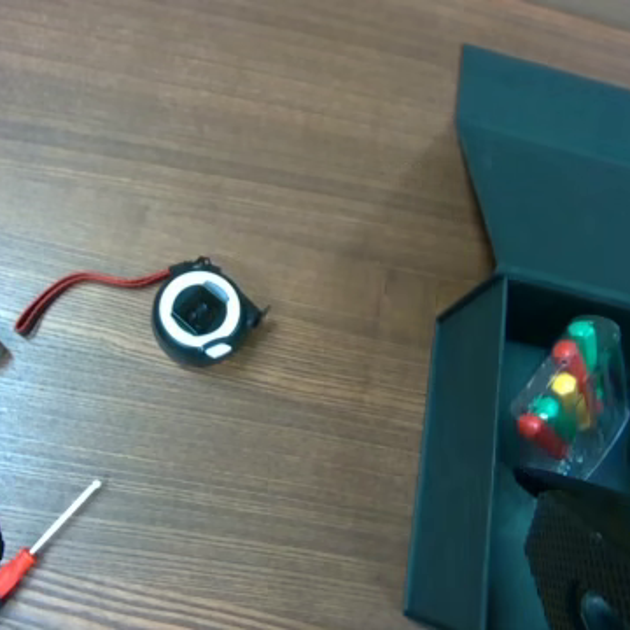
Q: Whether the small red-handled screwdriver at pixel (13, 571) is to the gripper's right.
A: No.
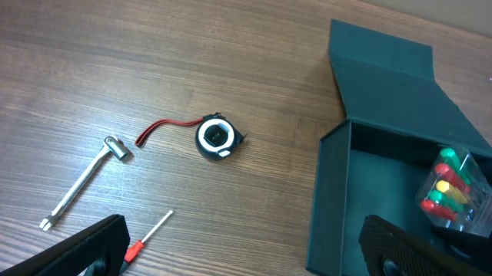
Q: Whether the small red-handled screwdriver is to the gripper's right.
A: No.
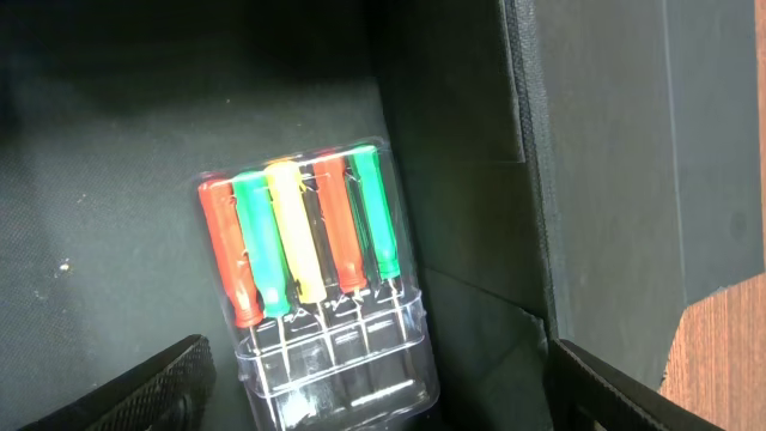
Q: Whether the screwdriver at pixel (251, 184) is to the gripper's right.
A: No.
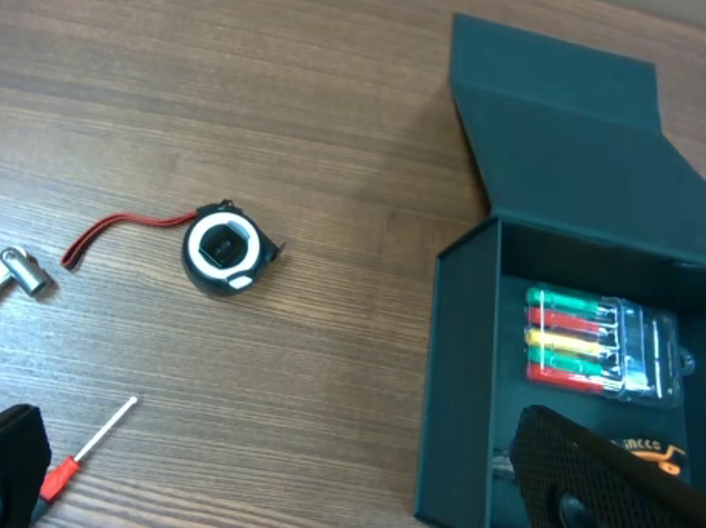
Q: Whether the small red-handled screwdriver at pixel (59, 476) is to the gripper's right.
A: No.
